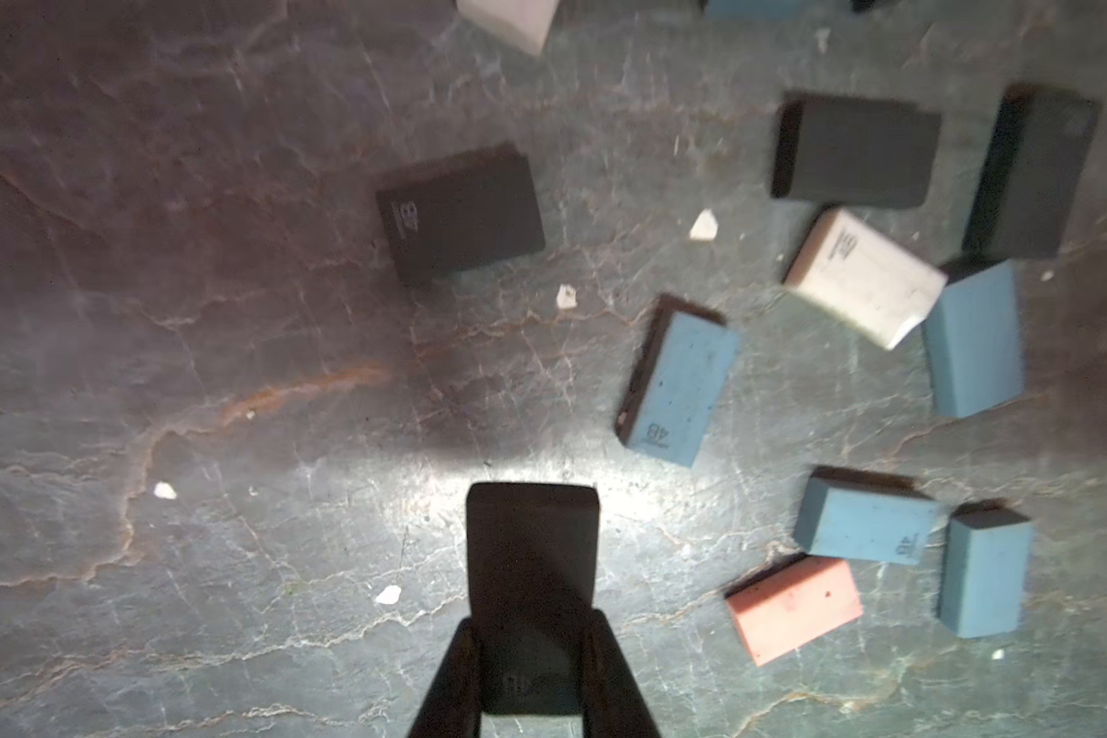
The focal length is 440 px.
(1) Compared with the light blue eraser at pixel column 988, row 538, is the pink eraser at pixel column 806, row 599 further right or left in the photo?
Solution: left
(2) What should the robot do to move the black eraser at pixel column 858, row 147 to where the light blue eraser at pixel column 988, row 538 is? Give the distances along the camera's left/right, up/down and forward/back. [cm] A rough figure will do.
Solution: right by 7, then down by 12, then forward by 3
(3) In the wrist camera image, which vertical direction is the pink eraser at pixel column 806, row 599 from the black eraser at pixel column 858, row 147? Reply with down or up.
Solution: down
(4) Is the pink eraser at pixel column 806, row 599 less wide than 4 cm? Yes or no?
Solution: yes
